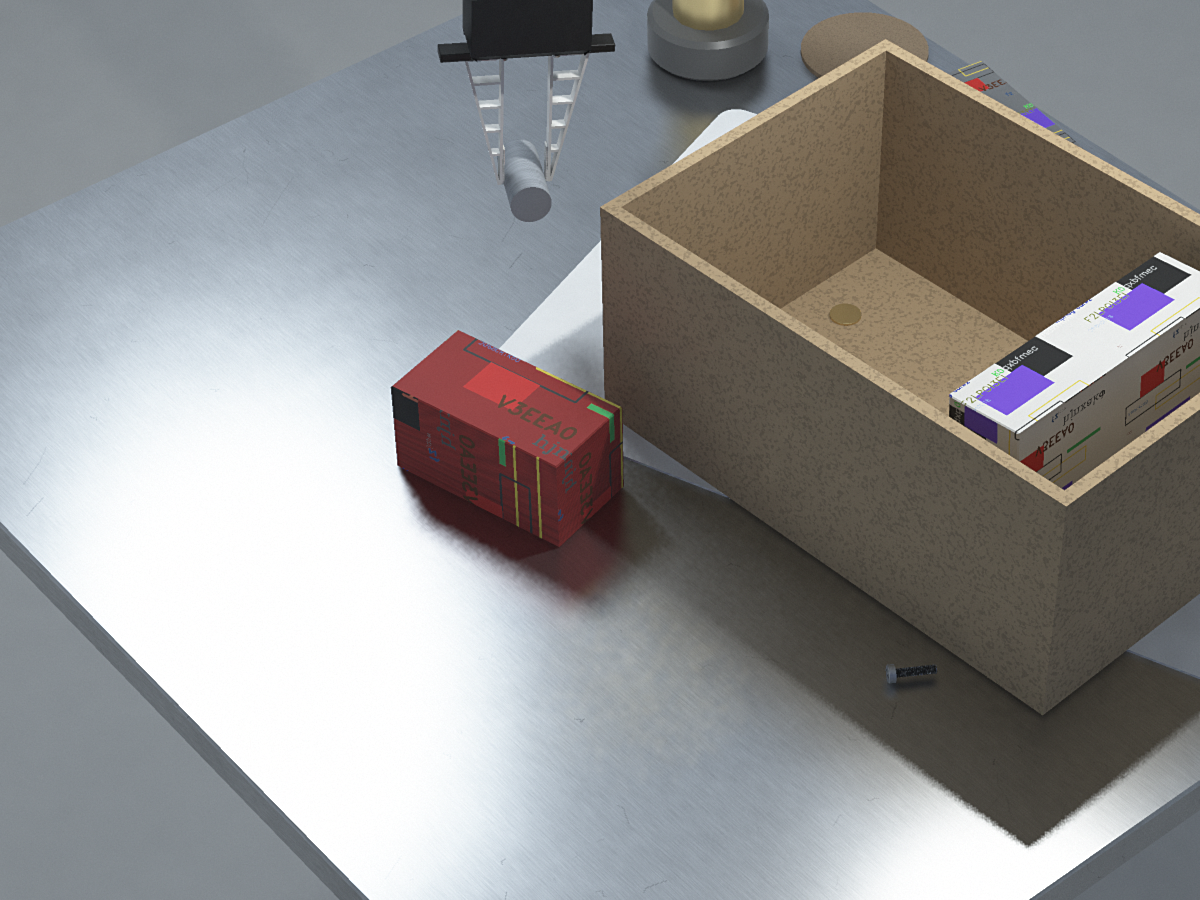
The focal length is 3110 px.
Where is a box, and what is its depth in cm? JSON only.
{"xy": [508, 437], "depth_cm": 193.2}
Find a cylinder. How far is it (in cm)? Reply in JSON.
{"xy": [525, 181], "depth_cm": 202.5}
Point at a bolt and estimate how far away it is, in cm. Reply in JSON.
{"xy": [908, 671], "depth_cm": 186.3}
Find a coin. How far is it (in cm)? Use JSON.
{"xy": [845, 314], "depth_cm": 211.3}
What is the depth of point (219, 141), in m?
2.283
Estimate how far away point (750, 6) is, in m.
2.339
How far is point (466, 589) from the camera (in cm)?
193.2
